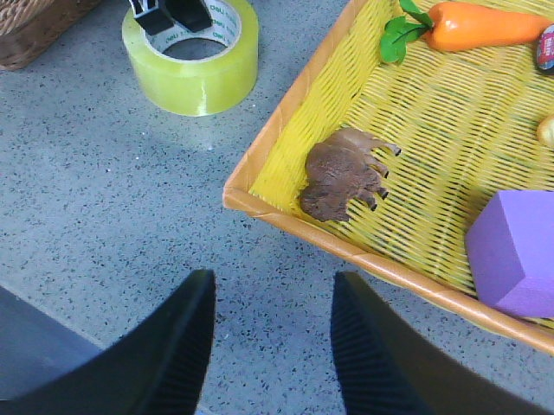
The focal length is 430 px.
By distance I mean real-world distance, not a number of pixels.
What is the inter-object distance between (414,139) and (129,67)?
0.847 feet

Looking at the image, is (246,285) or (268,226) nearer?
(246,285)

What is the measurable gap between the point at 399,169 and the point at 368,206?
52 millimetres

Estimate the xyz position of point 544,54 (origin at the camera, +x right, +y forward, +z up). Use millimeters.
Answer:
(248, 393, 131)

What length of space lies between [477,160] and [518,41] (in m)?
0.149

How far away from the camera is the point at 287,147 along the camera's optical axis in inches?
10.97

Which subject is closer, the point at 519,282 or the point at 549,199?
the point at 519,282

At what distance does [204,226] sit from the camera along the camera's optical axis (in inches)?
12.39

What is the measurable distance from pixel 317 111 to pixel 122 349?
255 millimetres

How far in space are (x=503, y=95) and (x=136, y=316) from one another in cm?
35.6

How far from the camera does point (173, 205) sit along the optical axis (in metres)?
0.322

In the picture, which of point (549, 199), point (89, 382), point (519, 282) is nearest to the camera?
point (89, 382)

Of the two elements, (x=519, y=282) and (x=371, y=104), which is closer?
(x=519, y=282)

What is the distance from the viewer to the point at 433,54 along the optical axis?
0.404 meters

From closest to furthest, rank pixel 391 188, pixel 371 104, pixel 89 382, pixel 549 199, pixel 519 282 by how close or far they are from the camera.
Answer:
pixel 89 382 → pixel 519 282 → pixel 549 199 → pixel 391 188 → pixel 371 104

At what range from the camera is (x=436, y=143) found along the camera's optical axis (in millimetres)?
354

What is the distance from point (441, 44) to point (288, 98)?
0.201 m

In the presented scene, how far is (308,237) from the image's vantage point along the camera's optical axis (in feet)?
0.746

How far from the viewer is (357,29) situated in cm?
33.6

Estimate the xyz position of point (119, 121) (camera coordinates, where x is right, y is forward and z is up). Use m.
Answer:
(-0.129, 0.357, 0.063)

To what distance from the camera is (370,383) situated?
0.265 ft

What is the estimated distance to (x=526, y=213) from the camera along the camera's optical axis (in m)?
0.258

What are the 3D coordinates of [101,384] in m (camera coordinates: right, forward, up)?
(-0.025, 0.063, -0.027)
